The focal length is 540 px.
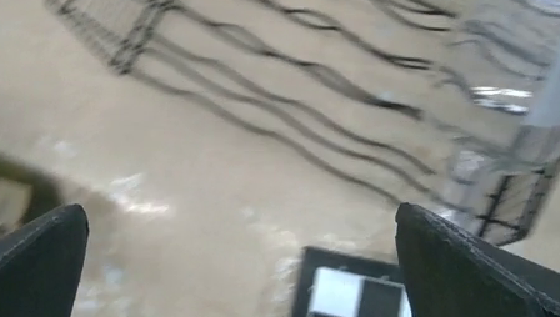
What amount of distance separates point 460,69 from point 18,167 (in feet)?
1.157

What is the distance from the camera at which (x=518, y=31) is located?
321 millimetres

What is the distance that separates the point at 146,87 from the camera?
53.1cm

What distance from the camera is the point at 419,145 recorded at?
498mm

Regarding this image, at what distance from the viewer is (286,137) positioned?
0.509 m

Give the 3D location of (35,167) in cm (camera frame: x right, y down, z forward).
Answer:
(-24.2, 0.9, 52.0)

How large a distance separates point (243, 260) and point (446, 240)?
14.99 inches

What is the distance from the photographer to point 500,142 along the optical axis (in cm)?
32.3

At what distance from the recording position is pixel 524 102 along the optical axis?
0.317 m

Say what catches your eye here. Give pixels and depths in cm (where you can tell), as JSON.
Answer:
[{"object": "clear bottle", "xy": [554, 43]}, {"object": "rack", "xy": [266, 5], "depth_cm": 54.0}]

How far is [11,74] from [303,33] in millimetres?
304

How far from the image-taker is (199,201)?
1.645 ft

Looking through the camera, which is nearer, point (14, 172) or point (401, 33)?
point (14, 172)

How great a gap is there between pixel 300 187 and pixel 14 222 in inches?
9.71

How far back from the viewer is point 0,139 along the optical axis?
530 millimetres

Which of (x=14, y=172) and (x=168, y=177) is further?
(x=168, y=177)

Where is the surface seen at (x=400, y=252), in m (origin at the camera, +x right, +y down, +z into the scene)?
(0.032, 0.026, 0.151)

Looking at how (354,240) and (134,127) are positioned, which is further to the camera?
(134,127)
